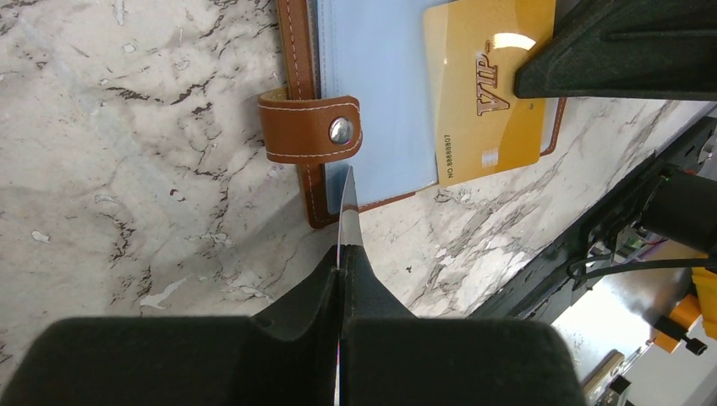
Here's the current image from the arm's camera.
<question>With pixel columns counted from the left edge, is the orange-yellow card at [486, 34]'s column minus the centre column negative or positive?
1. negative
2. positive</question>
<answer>2.</answer>
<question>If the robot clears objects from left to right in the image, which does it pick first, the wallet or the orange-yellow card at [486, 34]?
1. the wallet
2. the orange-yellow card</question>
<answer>1.</answer>
